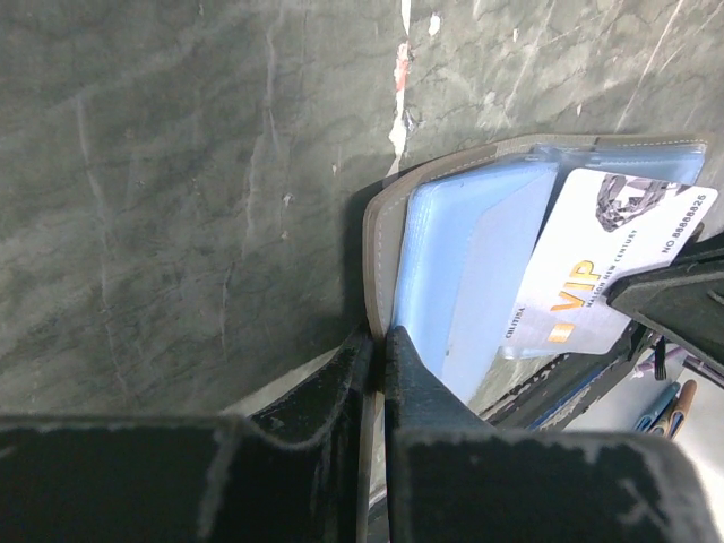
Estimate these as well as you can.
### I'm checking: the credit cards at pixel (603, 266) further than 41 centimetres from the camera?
No.

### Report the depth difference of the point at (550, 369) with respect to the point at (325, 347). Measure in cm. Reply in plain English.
From the viewpoint, the point at (550, 369) is farther than the point at (325, 347) by approximately 15.0 centimetres.

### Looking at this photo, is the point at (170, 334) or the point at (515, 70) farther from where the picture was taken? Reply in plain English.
Of the point at (170, 334) and the point at (515, 70), the more distant from the viewpoint is the point at (515, 70).

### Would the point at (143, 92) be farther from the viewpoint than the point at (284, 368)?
No.

